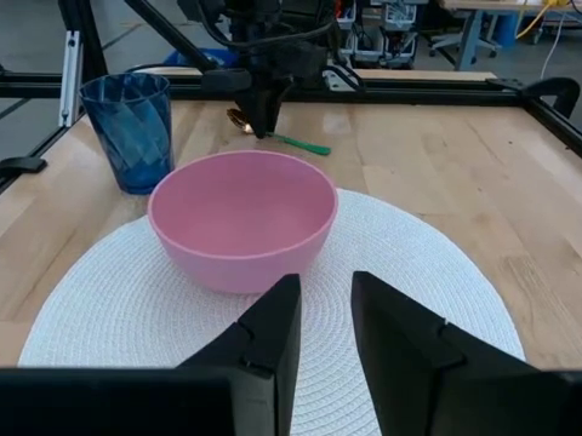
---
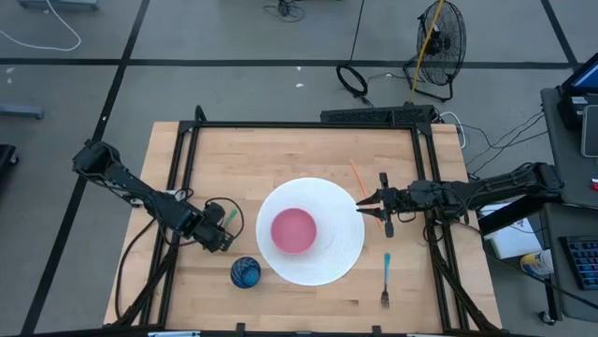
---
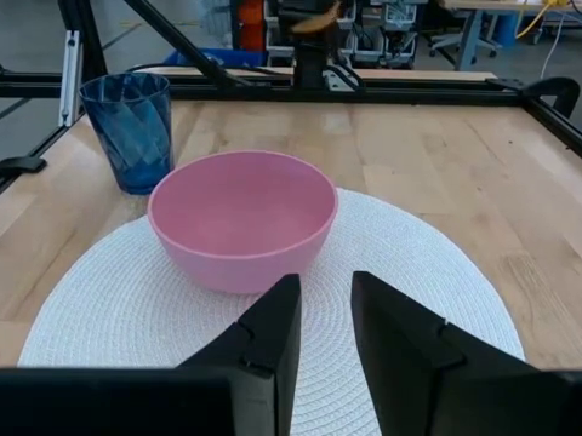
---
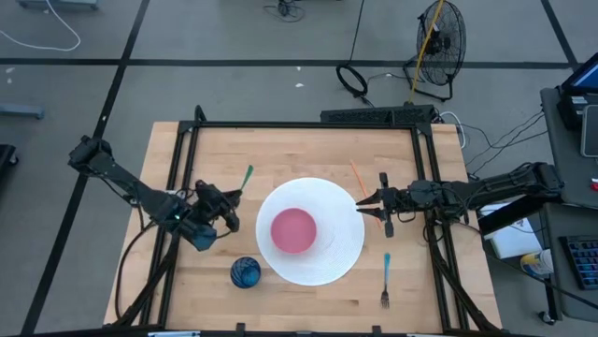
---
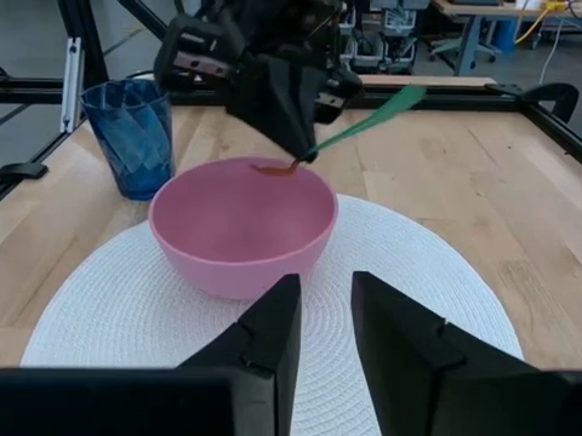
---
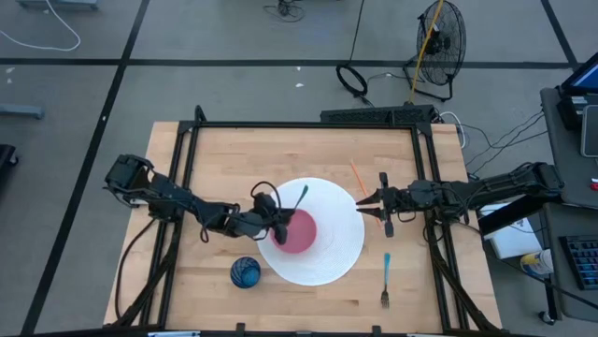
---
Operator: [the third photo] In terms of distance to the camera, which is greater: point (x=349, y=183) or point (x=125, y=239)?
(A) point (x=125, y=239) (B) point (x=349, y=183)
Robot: (B)
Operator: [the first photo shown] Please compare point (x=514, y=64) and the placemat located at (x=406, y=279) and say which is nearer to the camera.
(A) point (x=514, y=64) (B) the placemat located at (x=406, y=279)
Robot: (B)
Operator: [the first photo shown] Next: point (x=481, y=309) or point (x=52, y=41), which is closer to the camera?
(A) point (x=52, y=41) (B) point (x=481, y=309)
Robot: (B)
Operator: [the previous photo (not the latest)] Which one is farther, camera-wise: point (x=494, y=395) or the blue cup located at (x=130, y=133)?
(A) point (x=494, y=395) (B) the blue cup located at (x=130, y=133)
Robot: (B)
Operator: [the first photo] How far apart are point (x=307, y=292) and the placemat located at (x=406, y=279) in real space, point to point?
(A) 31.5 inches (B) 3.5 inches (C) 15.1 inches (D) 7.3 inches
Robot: (B)
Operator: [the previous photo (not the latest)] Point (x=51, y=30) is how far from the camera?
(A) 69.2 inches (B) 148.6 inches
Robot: (B)
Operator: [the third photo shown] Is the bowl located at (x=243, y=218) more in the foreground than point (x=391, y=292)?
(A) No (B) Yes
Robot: (A)
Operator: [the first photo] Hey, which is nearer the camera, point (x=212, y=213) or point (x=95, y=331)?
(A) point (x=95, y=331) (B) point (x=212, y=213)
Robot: (A)
